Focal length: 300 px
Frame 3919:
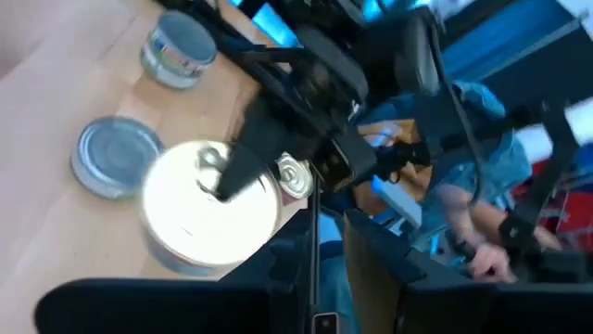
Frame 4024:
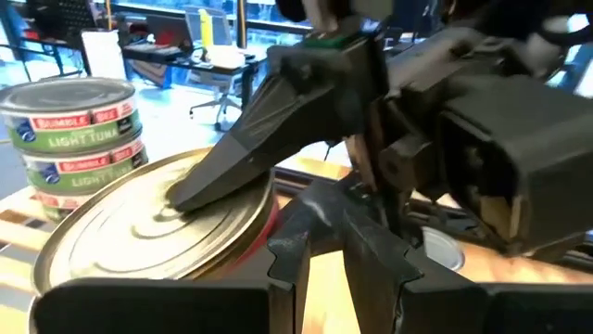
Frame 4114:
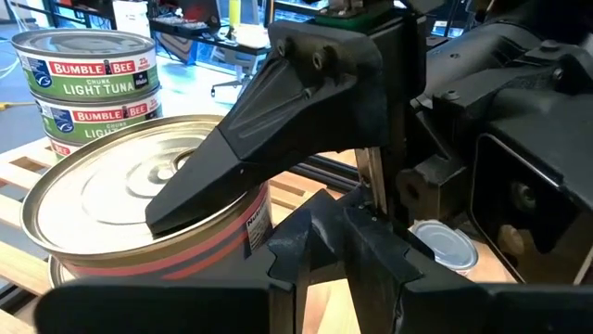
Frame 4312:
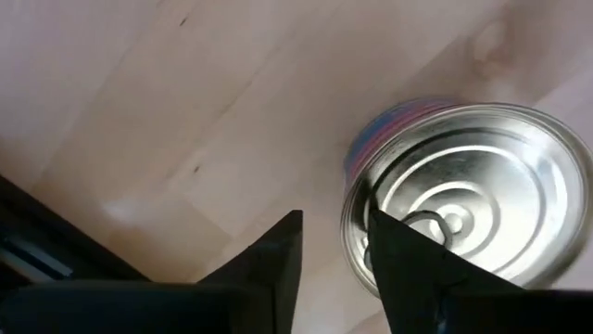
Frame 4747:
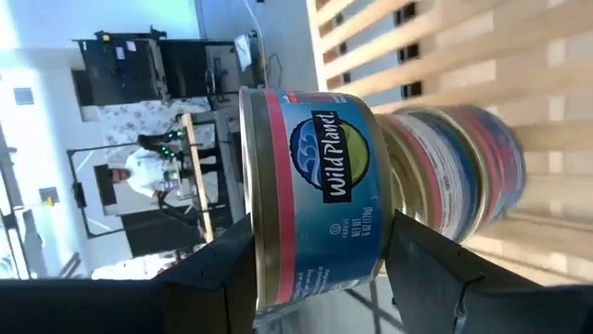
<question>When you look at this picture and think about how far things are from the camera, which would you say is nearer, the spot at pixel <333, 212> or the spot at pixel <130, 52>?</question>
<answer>the spot at pixel <333, 212></answer>
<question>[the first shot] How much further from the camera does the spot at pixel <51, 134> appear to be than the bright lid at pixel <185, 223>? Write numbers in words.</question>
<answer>four inches</answer>
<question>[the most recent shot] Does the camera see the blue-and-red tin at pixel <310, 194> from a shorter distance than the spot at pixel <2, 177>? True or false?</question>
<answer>true</answer>
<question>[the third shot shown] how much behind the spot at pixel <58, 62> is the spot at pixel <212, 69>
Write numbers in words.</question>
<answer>one hundred twenty inches</answer>
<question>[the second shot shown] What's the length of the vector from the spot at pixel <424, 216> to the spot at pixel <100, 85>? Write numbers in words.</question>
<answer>twenty inches</answer>
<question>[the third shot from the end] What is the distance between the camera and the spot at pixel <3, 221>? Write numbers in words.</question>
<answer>seven inches</answer>
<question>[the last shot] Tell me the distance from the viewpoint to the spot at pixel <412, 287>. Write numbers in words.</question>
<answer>three inches</answer>
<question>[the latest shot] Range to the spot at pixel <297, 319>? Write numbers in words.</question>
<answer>one hundred twenty-four inches</answer>
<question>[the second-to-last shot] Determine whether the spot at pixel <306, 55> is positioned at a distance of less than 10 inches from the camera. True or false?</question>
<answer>true</answer>
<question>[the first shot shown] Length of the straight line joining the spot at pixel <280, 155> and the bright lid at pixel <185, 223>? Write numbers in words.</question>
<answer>three inches</answer>
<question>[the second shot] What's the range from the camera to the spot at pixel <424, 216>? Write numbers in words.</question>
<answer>twenty-one inches</answer>
